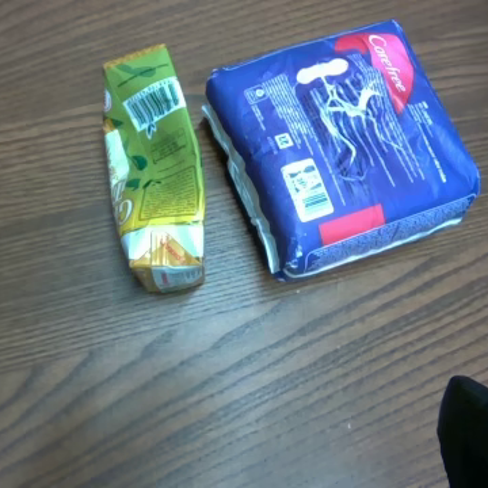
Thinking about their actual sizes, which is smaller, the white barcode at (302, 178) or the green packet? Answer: white barcode
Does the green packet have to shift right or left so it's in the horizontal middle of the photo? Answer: right
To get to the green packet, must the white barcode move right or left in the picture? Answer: left
